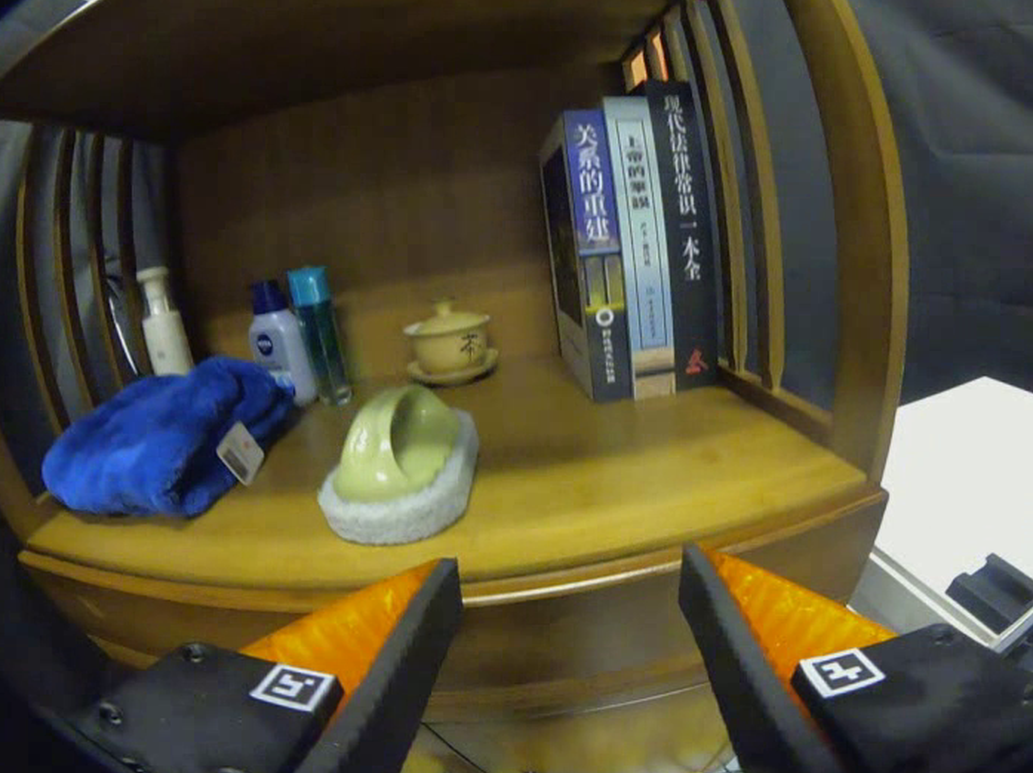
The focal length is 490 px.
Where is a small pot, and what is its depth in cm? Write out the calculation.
Position in the image: (448, 338)
Edges: (412, 345), (486, 325)
Span in pixels = sqrt((486 - 412)^2 + (345 - 325)^2) = 77 px
Physical span ≈ 7.3 cm
Distance from the camera = focal length * physical span / span in pixels = 490 * 7.3 / 77 = 46.5 cm
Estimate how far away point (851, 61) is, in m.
0.146
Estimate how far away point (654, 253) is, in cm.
33.6
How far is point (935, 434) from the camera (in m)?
0.474
